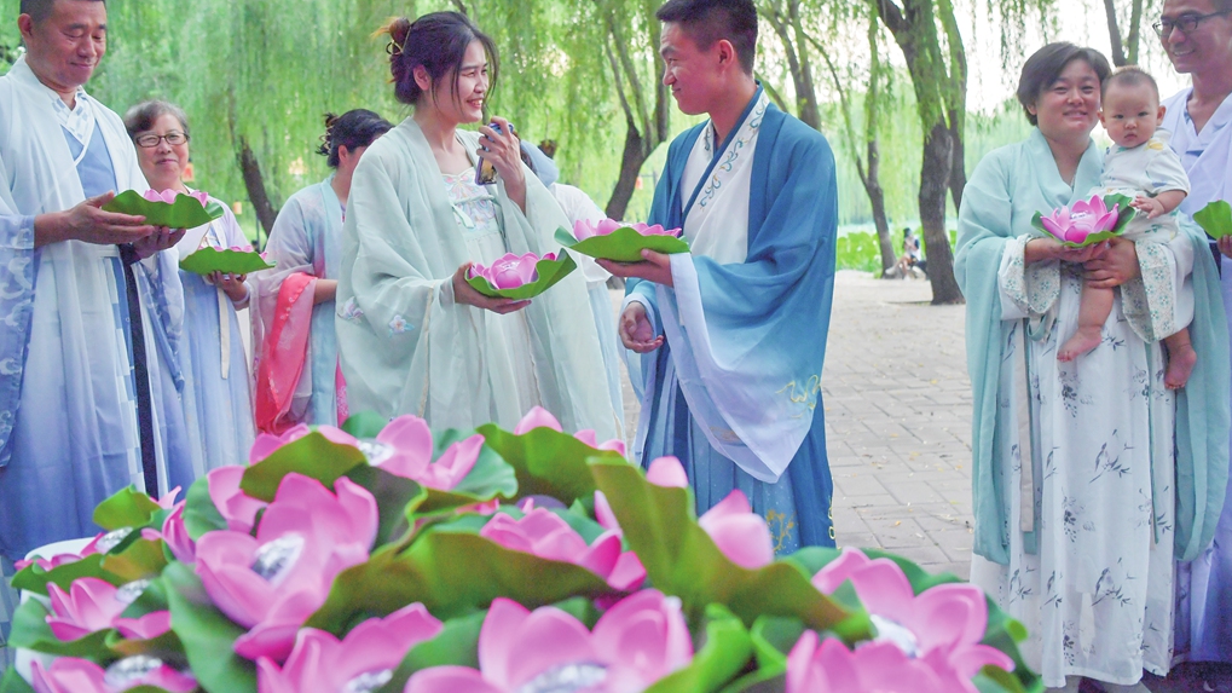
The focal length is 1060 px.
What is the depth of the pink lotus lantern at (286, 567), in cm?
69.3
